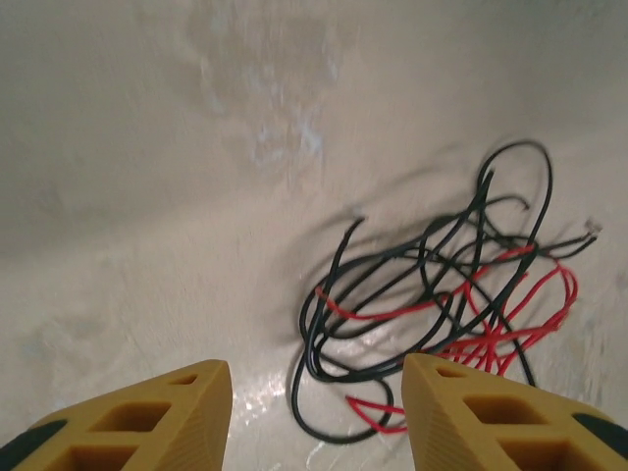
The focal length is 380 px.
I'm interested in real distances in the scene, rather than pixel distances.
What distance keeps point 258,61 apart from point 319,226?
0.091 m

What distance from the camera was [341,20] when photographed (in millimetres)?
214

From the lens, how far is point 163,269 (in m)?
0.177

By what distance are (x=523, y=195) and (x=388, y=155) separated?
119 millimetres

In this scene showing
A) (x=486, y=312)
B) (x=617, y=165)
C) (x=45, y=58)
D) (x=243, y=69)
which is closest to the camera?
(x=45, y=58)

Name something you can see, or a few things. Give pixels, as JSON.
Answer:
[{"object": "cables", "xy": [442, 304]}]

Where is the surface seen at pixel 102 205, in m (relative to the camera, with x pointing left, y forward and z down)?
(0.091, 0.167, -0.012)

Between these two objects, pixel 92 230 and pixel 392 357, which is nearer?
pixel 92 230

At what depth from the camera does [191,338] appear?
183 mm

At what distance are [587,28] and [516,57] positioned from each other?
8.8 centimetres

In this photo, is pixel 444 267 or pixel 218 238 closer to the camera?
pixel 218 238

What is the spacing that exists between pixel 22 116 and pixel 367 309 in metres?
0.189

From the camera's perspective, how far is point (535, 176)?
0.279m

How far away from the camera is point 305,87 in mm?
205

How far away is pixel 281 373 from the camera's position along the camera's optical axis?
20.1 cm

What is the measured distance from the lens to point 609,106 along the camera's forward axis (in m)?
0.315

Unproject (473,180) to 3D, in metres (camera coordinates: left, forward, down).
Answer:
(-0.109, 0.254, -0.035)

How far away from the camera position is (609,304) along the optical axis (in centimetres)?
31.7
